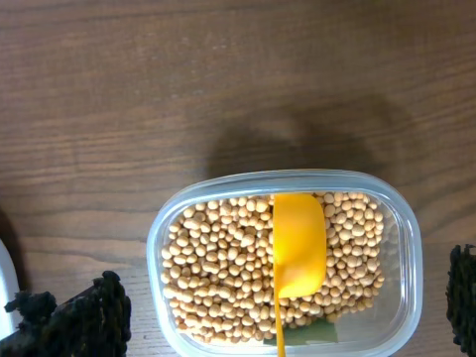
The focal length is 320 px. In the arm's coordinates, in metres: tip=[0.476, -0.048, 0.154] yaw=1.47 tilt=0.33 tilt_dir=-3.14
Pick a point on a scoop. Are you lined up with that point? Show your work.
Scoop: pixel (298, 243)
Where the gripper would land: (282, 217)
Gap right in the image ≈ 0.011 m
Gap up in the image ≈ -0.015 m
Image right, in the arm's axes = (cos(yaw), sin(yaw)) = (cos(1.47), sin(1.47)) = (0.101, 0.995)
Image up, in the arm's axes = (-sin(yaw), cos(yaw)) = (-0.995, 0.101)
Move = gap right × image right + gap up × image up = 0.011 × (0.101, 0.995) + (-0.015) × (-0.995, 0.101) = (0.016, 0.009) m
Target = tip + move = (0.476, -0.048) + (0.016, 0.009) = (0.492, -0.039) m
Length of the move = √(0.016² + 0.009²) = 0.018 m
Lined up (within 0.02 m)? 0.018 < 0.02, so yes
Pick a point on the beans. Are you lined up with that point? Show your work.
Beans: pixel (220, 268)
Where the gripper would land: (282, 217)
Gap right in the image ≈ -0.038 m
Gap up in the image ≈ -0.033 m
Image right, in the arm's axes = (cos(yaw), sin(yaw)) = (cos(1.47), sin(1.47)) = (0.101, 0.995)
Image up, in the arm's axes = (-sin(yaw), cos(yaw)) = (-0.995, 0.101)
Move = gap right × image right + gap up × image up = -0.038 × (0.101, 0.995) + (-0.033) × (-0.995, 0.101) = (0.029, -0.041) m
Target = tip + move = (0.476, -0.048) + (0.029, -0.041) = (0.505, -0.089) m
Length of the move = √(0.029² + (-0.041)²) = 0.050 m
Lined up (within 0.02 m)? 0.050 ≥ 0.02, so no
